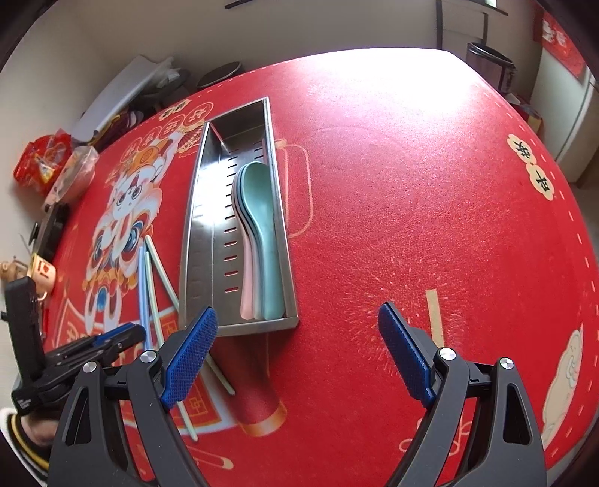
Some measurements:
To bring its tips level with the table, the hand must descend 0.052 m.
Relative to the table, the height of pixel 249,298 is 0.016 m.
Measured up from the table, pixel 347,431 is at 0.000 m.
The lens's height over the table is 0.181 m.
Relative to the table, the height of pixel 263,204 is 0.023 m.
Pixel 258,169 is 0.032 m above the table.
